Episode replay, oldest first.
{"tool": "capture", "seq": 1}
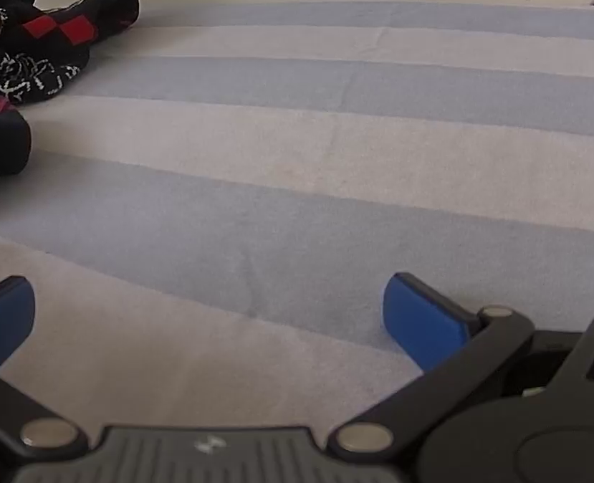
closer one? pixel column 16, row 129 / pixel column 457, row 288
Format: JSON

{"estimate": "pixel column 457, row 288"}

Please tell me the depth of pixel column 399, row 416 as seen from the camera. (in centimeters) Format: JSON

{"estimate_cm": 6.7}

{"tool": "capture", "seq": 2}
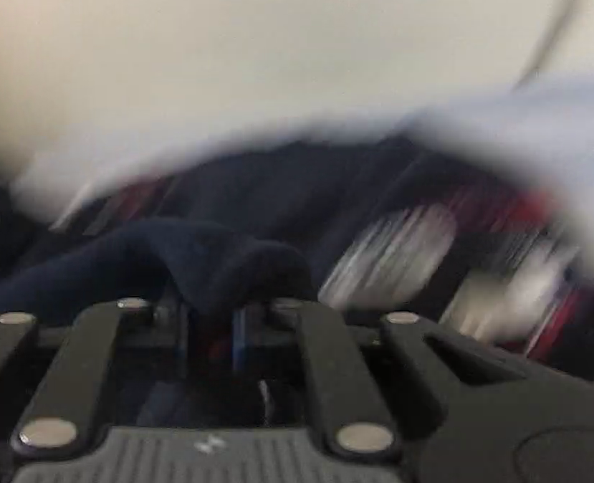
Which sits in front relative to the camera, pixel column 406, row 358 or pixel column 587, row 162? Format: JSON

{"estimate": "pixel column 406, row 358"}

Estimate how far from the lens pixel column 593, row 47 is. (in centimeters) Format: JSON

{"estimate_cm": 43.1}

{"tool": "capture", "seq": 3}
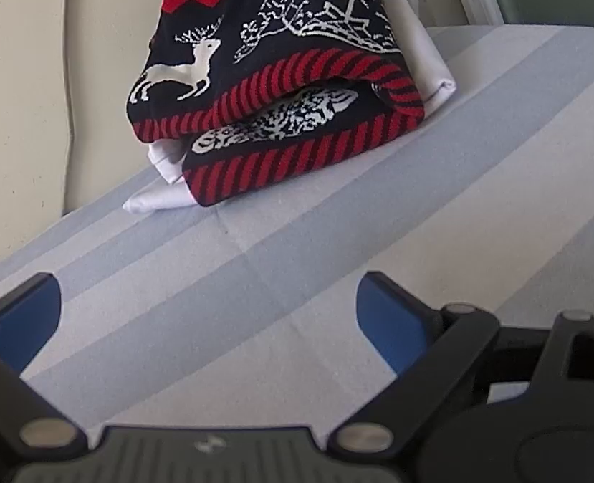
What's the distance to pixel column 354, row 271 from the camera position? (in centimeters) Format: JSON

{"estimate_cm": 19.6}

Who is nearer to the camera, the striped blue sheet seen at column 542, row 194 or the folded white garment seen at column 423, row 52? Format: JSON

{"estimate": "striped blue sheet"}

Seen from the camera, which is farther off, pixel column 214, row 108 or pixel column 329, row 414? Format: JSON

{"estimate": "pixel column 214, row 108"}

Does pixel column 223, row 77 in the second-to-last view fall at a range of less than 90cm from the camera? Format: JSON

{"estimate": true}

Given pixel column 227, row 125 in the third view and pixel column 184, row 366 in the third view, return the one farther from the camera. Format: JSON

{"estimate": "pixel column 227, row 125 in the third view"}

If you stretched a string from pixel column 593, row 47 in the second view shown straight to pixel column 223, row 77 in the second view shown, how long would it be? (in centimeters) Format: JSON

{"estimate_cm": 44.3}

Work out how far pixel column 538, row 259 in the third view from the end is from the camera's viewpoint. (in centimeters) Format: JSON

{"estimate_cm": 19.3}

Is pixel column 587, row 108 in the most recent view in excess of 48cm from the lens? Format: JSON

{"estimate": false}

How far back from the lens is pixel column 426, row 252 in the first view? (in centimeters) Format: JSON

{"estimate_cm": 20.4}

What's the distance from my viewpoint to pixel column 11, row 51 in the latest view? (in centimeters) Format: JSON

{"estimate_cm": 38.4}

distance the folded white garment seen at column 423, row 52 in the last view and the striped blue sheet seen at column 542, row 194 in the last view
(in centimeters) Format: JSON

{"estimate_cm": 13.2}

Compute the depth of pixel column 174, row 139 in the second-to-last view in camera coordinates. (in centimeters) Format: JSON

{"estimate_cm": 63.5}

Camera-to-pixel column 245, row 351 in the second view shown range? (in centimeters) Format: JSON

{"estimate_cm": 9.0}

